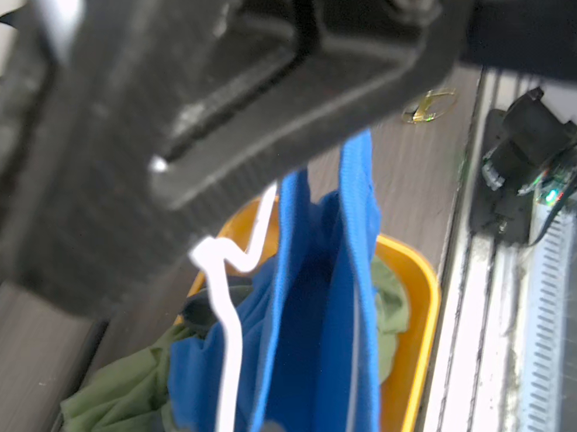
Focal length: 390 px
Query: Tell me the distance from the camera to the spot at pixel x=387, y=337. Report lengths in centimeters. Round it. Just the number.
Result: 43
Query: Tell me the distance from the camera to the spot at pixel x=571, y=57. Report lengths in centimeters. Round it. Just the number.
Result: 7
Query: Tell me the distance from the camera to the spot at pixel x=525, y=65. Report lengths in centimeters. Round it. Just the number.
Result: 8
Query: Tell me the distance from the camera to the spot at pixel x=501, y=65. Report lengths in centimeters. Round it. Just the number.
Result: 8
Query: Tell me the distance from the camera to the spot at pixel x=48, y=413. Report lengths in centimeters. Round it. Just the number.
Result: 41
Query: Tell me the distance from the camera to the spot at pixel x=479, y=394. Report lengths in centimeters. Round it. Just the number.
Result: 48
